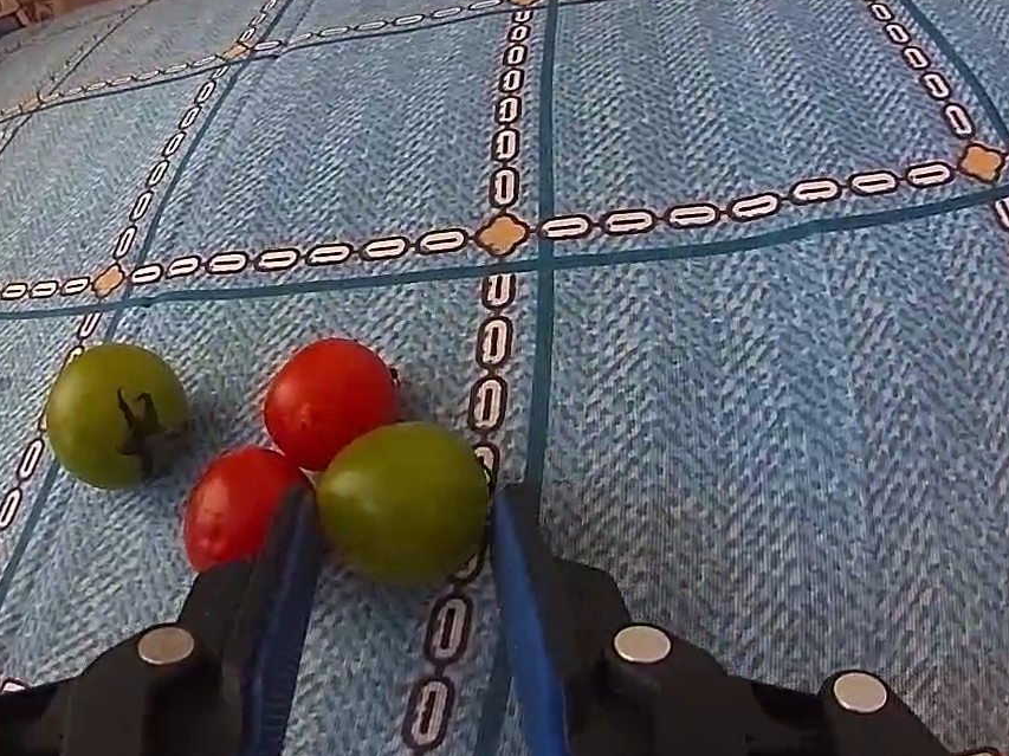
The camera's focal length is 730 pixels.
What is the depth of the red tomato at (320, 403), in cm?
14.2
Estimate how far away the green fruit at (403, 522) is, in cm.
12.7
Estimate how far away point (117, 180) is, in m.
0.26
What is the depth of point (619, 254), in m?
0.16
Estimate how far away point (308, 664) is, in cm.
12.6
